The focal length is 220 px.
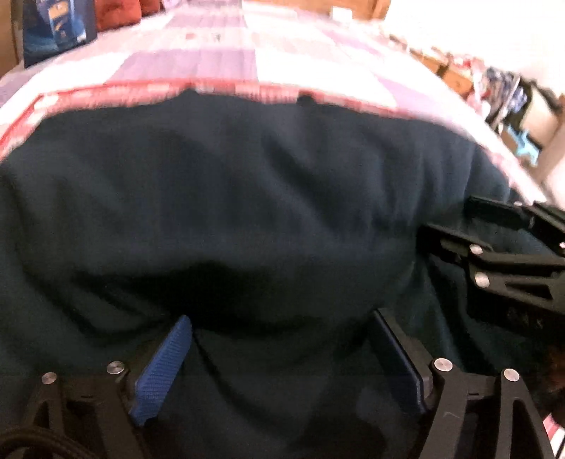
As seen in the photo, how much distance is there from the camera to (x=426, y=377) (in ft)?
0.18

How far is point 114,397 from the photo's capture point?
0.05 metres

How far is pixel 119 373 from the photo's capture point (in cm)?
5.8

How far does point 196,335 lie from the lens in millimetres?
107

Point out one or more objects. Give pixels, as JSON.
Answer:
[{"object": "large dark navy garment", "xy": [247, 198]}]
